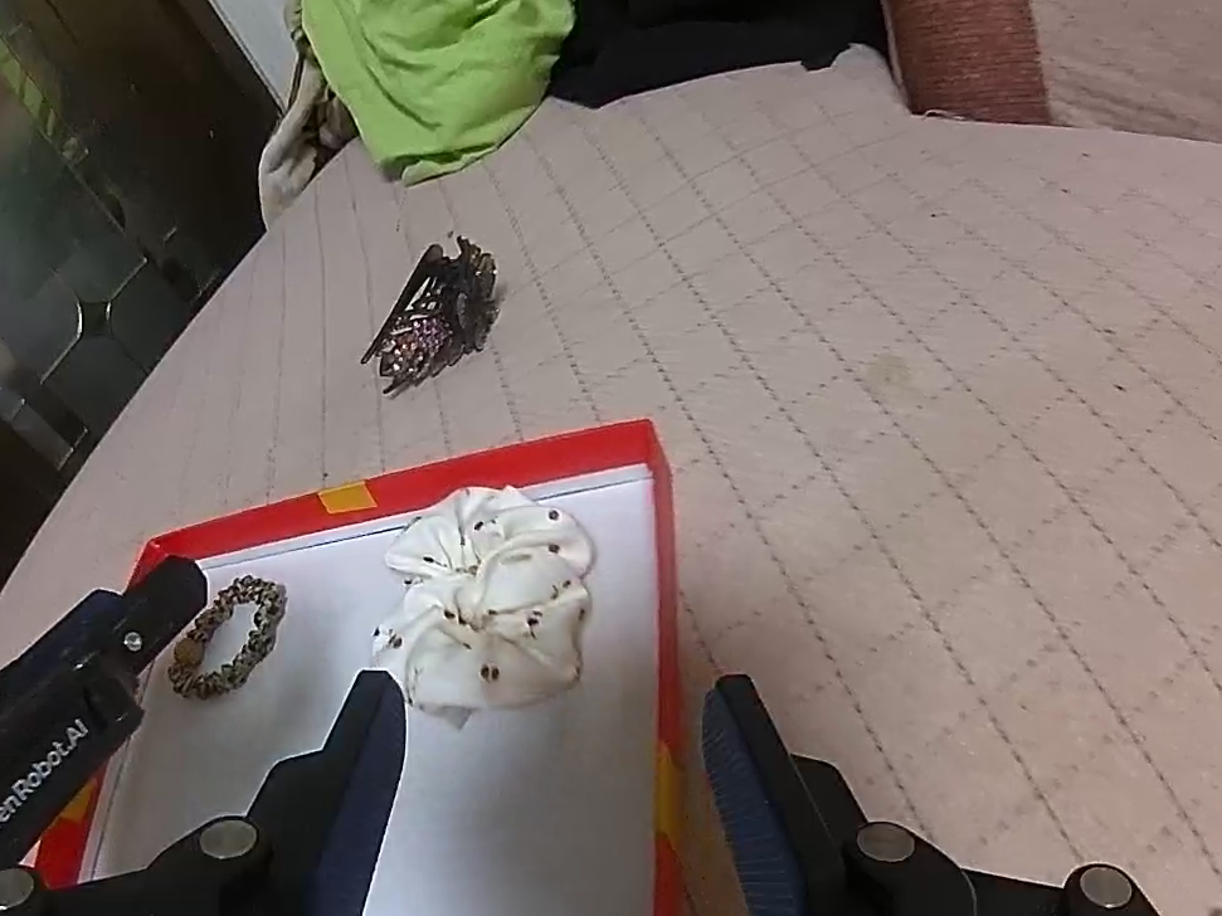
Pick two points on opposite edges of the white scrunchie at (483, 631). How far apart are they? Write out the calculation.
True size ≈ 6.0 cm
Opposite edges: (405, 591), (584, 615)
Size in the image = √((584 - 405)² + (615 - 591)²) = 181 px
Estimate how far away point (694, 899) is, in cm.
19.5
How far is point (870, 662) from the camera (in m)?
0.219
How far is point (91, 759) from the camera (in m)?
0.134
